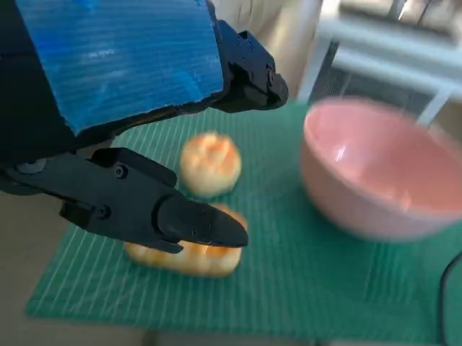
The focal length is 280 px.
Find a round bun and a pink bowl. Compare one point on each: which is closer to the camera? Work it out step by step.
Round bun: pixel (210, 163), depth ~ 31.3 cm
Pink bowl: pixel (375, 176), depth ~ 39.8 cm
Depths: 31.3 < 39.8
Closer to the camera: round bun
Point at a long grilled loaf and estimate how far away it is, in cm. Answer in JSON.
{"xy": [189, 256], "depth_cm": 24.1}
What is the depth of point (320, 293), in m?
0.27
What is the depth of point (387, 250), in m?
0.32
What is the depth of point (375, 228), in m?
0.27
